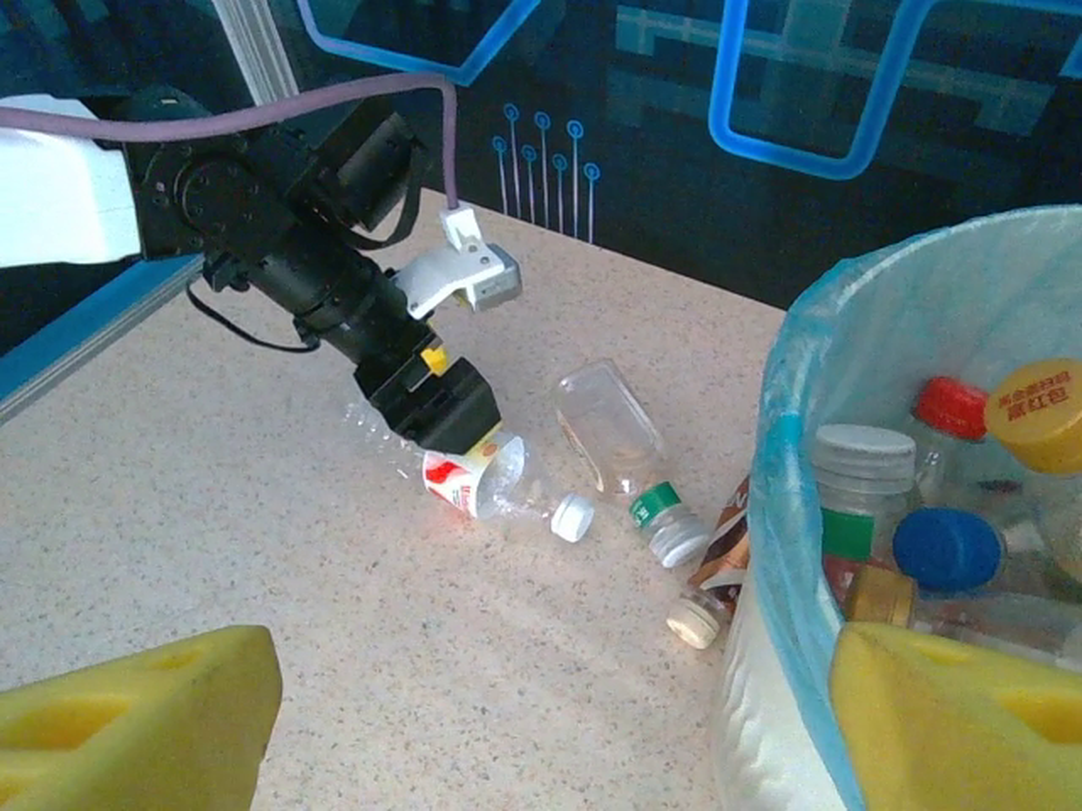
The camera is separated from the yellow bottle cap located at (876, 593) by 0.228 meters.
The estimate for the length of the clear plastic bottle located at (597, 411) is 0.165 meters.
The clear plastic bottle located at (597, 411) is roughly 0.054 meters across.
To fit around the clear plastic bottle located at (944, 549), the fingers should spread 0.027 meters.
